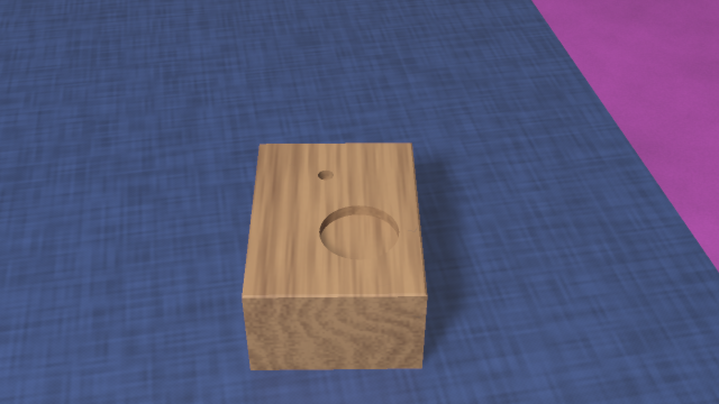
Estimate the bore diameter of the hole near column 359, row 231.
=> 2.1 centimeters.
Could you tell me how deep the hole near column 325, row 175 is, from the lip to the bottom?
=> 0.3 centimeters.
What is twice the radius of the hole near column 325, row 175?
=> 0.4 centimeters.
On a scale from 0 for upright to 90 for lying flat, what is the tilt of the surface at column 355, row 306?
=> 0°.
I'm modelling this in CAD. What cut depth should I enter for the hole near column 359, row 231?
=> 0.3 centimeters.
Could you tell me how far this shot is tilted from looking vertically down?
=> 49°.
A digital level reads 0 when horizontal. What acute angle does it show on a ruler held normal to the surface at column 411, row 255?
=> 90°.
